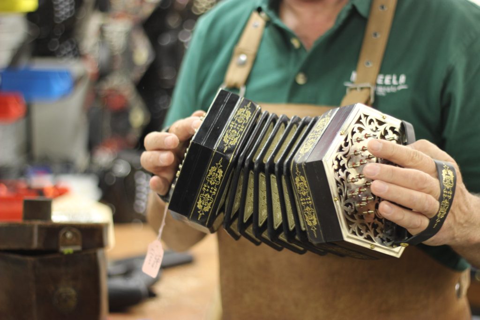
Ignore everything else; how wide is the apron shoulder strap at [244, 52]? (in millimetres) 29 mm
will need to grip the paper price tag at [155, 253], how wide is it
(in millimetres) 19 mm
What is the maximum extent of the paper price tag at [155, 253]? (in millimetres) 81 mm
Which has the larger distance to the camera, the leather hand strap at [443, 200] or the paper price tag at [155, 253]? the paper price tag
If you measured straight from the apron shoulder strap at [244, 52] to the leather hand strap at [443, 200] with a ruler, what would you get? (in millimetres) 380 mm
